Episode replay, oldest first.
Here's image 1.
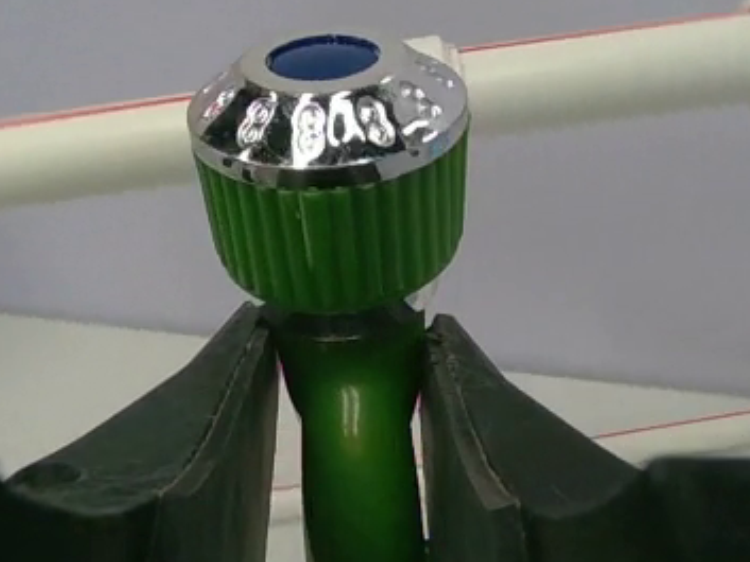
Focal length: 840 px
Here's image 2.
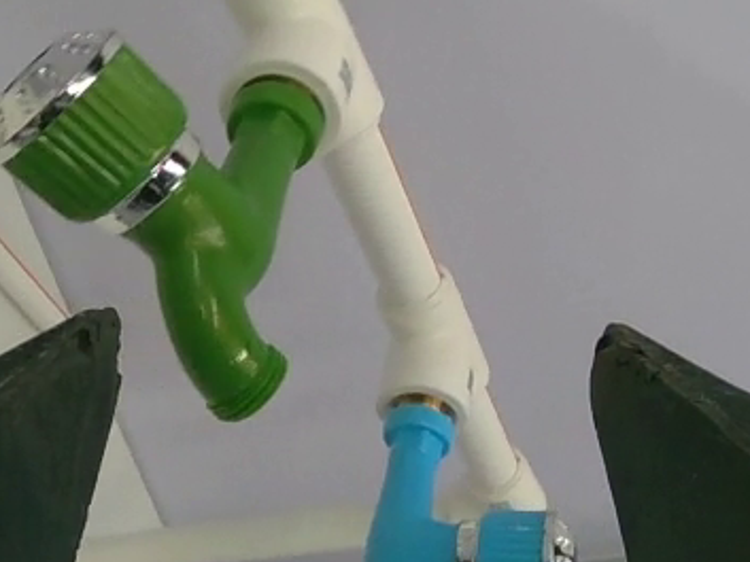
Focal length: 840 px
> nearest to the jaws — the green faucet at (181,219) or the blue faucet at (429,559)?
The green faucet.
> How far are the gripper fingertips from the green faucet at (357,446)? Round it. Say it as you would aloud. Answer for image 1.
Three centimetres.
